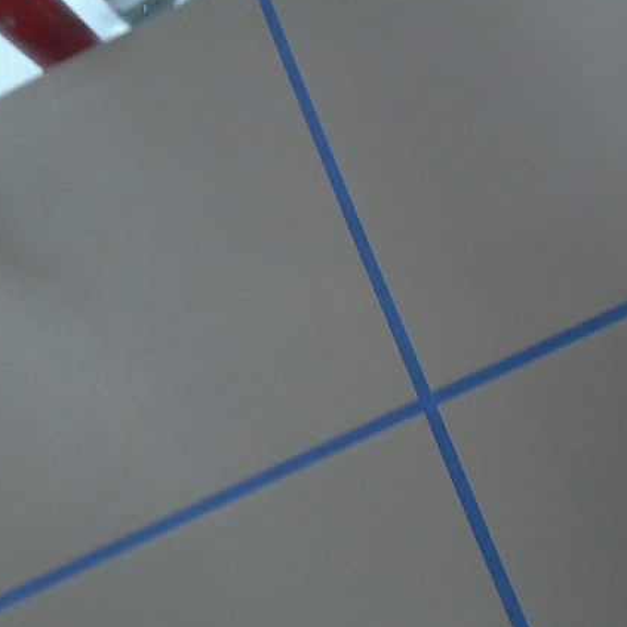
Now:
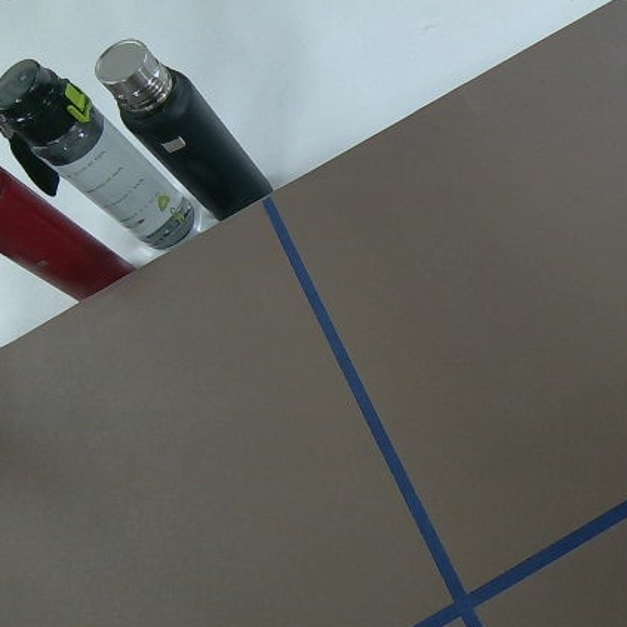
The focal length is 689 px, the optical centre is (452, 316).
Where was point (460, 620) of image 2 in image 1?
[422, 416]
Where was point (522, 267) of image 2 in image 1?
[521, 72]
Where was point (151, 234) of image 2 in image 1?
[129, 9]
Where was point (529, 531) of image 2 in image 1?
[498, 336]
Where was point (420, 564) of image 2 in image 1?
[388, 358]
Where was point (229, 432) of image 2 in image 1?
[203, 217]
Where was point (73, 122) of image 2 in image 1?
out of view
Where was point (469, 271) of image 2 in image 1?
[464, 72]
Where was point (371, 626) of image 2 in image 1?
[336, 411]
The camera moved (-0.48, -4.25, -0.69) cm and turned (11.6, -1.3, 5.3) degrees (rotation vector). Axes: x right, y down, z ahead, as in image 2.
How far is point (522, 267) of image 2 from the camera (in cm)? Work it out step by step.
Match in image 1: (521, 72)
Lens distortion: small
Corrected for the turn = (521, 72) rotated by (-11.6, 1.3, -5.3) degrees = (518, 214)
Disparity in y = 214 - 267 = -53 px
Pixels from centre = 214 - 316 = -102 px
Depth = (focal length * move down - pixels from centre * move ahead) / disparity = (689 * (-4.25) - (-102) * (-0.69)) / (-53) = (-2928.25 - 70.38) / (-53) = -2998.63 / (-53) = 56.6 cm
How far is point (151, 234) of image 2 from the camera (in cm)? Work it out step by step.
Match in image 1: (129, 9)
Lens distortion: small
Corrected for the turn = (129, 9) rotated by (-11.6, 1.3, -5.3) degrees = (148, 194)
Disparity in y = 194 - 234 = -40 px
Pixels from centre = 194 - 316 = -122 px
Depth = (focal length * move down - pixels from centre * move ahead) / disparity = (689 * (-4.25) - (-122) * (-0.69)) / (-40) = (-2928.25 - 84.18) / (-40) = -3012.43 / (-40) = 75.3 cm
